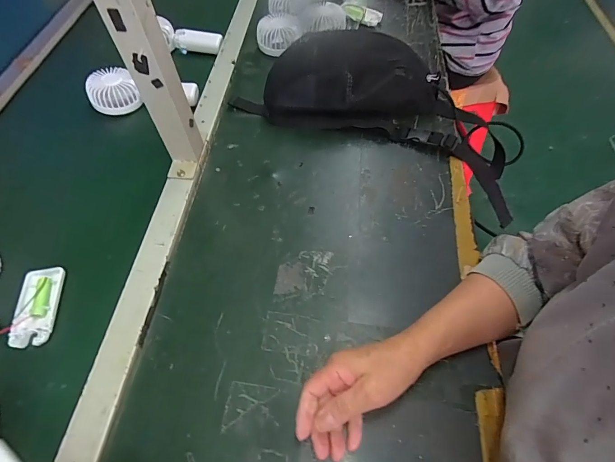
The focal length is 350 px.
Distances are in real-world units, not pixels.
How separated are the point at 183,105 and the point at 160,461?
1.361 feet

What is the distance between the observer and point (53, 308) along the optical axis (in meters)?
0.422

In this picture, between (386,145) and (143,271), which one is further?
(386,145)

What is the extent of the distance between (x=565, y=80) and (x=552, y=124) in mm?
296

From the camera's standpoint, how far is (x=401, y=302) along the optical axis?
16.51 inches

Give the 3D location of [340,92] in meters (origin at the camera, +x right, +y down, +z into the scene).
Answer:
(0.051, -0.214, 0.542)

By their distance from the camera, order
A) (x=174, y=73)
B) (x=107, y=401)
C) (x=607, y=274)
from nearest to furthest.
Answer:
(x=607, y=274)
(x=107, y=401)
(x=174, y=73)

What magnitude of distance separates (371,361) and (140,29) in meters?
0.408

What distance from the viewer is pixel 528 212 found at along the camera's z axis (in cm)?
129.3

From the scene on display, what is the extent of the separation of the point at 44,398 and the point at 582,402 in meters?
0.507

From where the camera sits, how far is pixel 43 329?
1.328ft

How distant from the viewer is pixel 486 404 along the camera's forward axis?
355 mm

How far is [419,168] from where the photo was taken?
523mm

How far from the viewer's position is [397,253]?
452mm

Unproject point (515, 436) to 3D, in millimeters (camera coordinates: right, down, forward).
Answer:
(171, 169, 288)

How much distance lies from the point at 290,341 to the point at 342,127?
0.344m

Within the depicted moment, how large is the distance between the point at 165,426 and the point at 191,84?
0.533 m

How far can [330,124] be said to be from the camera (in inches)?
22.67

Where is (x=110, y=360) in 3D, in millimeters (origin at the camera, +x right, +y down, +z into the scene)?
(-216, 143, 385)

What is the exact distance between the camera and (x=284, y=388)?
0.374 meters

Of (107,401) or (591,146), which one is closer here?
(107,401)

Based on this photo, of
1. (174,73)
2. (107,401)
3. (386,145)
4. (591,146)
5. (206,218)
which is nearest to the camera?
(107,401)
